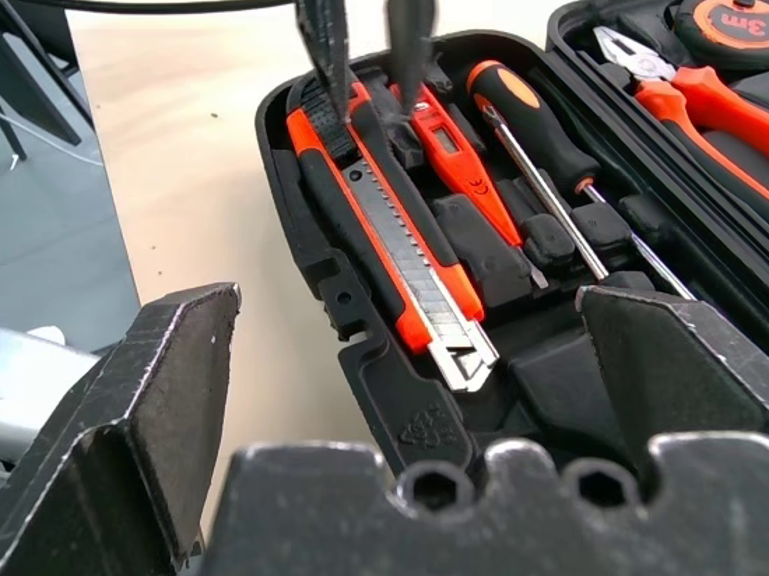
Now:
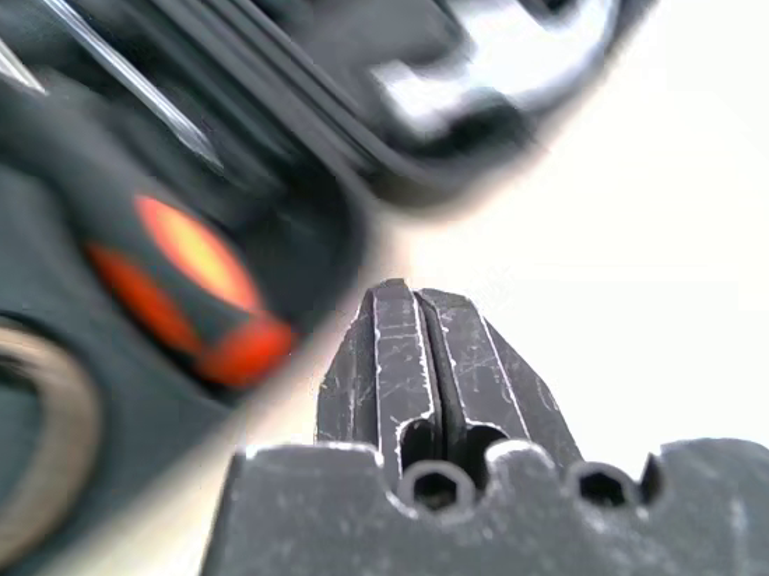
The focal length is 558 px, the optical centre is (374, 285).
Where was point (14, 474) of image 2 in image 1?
out of view
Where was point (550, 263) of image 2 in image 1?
out of view
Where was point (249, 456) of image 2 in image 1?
on the gripper
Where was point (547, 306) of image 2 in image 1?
out of view
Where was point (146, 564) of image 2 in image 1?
out of view
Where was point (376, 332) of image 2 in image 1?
moved
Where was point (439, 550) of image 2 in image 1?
on the gripper
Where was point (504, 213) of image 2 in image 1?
out of view
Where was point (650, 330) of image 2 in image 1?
out of view
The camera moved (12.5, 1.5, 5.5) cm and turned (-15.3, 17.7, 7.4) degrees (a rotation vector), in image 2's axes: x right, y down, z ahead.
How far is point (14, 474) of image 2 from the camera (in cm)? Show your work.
Match in image 1: out of view, so can't triangulate
Estimated depth ≈ 12.8 cm
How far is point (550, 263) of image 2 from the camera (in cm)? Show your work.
Match in image 1: out of view, so can't triangulate
Estimated depth ≈ 17.5 cm
